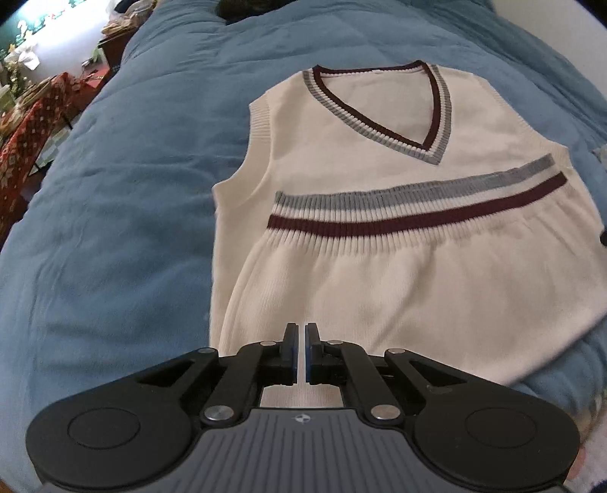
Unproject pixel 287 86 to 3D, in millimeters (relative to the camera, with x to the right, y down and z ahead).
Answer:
(-20, -251, 338)

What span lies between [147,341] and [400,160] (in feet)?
0.939

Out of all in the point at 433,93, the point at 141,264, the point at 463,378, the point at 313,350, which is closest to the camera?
the point at 463,378

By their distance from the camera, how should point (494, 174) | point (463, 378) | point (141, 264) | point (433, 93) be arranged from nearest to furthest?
point (463, 378) < point (141, 264) < point (494, 174) < point (433, 93)

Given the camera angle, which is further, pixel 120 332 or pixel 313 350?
pixel 120 332

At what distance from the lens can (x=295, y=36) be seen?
18.21 inches

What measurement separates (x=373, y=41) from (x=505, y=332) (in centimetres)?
54.5

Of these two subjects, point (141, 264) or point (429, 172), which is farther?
point (429, 172)

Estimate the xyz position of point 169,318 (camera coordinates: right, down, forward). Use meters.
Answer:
(-0.097, 0.039, 0.189)

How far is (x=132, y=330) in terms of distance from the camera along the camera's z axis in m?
0.176

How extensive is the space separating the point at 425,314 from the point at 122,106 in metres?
0.528

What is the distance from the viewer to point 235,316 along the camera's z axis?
196 mm

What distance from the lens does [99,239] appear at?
0.219 metres

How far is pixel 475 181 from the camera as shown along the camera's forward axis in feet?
0.806

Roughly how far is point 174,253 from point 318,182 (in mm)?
150

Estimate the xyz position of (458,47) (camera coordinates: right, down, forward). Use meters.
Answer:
(0.319, -0.442, 0.376)

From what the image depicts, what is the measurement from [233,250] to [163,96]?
13.04 inches

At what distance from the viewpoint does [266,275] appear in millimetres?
220

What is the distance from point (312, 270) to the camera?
8.99 inches

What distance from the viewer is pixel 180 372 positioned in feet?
0.272

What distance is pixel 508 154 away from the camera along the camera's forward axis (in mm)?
249

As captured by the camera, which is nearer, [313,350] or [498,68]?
[313,350]

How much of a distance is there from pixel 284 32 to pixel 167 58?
0.273m
